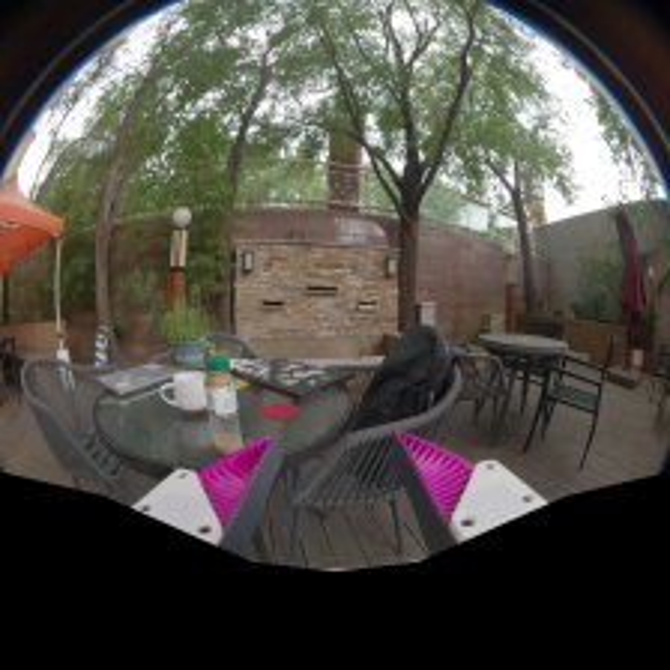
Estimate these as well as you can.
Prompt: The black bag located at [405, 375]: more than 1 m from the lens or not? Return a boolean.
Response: False

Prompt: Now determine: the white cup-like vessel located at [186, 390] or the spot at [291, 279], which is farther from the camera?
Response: The spot at [291, 279].

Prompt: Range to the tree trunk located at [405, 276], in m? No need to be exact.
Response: 4.1 m.

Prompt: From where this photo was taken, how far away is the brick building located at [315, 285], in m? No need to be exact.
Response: 3.8 m.

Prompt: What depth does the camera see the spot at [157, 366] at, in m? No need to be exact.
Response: 0.8 m.

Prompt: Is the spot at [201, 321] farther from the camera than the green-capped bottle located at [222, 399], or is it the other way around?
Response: The spot at [201, 321].

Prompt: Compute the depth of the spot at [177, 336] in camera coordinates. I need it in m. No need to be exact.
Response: 0.8 m.

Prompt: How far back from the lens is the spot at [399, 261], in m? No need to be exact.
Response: 4.1 m.

